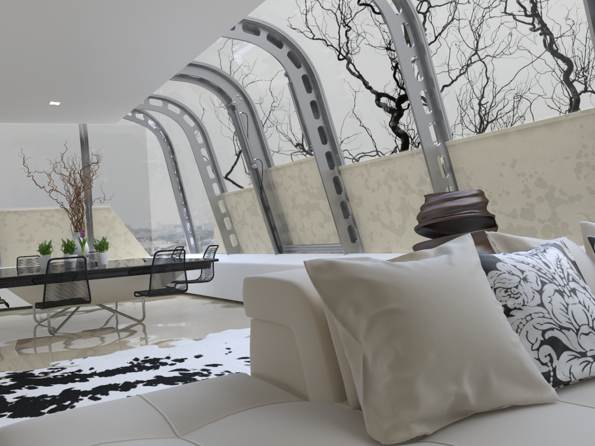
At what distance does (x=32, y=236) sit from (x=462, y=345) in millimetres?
9328

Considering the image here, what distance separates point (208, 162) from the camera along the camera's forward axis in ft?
27.5

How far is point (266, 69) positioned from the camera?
20.6 feet

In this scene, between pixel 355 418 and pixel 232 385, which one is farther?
pixel 232 385

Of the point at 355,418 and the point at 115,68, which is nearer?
the point at 355,418

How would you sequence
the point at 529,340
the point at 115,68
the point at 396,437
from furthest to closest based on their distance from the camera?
the point at 115,68 → the point at 529,340 → the point at 396,437

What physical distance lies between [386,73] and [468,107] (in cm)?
96

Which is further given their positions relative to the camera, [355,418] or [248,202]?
[248,202]

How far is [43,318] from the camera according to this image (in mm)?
7474

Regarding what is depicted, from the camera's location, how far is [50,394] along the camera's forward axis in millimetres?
3505

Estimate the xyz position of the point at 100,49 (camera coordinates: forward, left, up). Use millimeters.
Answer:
(4984, 1902, 1683)

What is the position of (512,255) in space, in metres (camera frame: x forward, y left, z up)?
(1.77, -0.74, -0.11)

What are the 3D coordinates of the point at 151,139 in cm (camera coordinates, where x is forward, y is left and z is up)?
(945, 267, 153)

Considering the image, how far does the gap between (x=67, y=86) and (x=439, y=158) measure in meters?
4.35

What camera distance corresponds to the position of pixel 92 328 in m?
6.29

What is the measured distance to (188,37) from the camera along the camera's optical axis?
483 cm

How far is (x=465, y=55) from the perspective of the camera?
4.24 metres

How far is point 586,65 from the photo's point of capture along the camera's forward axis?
3539 mm

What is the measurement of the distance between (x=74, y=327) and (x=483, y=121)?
17.5 ft

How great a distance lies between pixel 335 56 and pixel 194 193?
16.0 feet

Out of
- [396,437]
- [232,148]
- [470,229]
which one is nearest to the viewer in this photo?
[396,437]

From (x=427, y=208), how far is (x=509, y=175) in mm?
1024

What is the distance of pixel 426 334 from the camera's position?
1.35 m
